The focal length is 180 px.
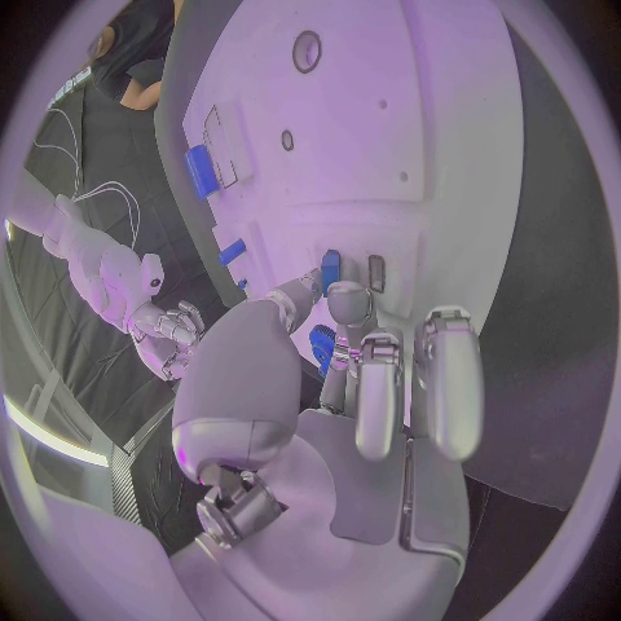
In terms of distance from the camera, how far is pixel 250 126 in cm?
11.7

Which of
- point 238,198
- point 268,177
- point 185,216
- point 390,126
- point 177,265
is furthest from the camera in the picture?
point 177,265

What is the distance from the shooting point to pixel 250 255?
8.95 inches

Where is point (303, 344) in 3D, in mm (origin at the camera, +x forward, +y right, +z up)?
(290, -18, -42)

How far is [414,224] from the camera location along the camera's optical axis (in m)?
0.086

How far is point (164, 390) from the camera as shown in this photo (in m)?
0.890

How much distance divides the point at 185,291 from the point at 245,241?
106.5cm

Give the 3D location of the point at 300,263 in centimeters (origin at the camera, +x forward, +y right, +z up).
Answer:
(17.4, -1.3, 4.1)

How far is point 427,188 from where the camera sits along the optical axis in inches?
2.80

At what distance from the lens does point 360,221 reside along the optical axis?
0.357ft

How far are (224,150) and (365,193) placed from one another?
149 millimetres

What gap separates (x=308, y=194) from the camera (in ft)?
0.386

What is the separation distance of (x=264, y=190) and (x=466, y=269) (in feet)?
0.578

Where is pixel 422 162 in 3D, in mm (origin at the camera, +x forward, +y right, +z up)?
(61, 51, 57)

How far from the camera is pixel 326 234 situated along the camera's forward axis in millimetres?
129

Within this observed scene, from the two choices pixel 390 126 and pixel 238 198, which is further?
pixel 238 198

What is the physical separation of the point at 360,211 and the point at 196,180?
0.228 m

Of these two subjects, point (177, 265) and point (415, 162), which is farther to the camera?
point (177, 265)

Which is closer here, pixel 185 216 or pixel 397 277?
pixel 397 277

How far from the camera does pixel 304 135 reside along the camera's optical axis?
0.092 meters

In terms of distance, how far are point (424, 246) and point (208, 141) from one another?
237mm

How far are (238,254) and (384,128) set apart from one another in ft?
0.677

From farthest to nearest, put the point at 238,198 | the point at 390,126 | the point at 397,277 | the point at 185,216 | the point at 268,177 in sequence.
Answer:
the point at 185,216 → the point at 238,198 → the point at 268,177 → the point at 397,277 → the point at 390,126
